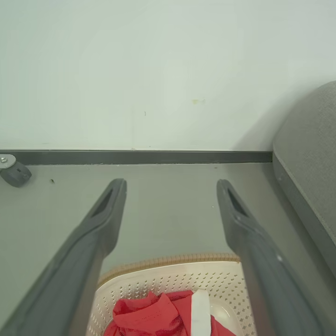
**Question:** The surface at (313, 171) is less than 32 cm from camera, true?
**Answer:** No.

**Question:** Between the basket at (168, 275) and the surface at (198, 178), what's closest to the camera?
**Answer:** The basket at (168, 275).

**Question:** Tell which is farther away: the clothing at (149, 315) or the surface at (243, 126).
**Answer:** The surface at (243, 126).

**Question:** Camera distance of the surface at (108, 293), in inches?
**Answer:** 12.7 in.

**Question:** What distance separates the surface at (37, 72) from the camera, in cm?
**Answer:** 42.5 cm.

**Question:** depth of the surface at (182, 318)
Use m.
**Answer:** 0.359 m.

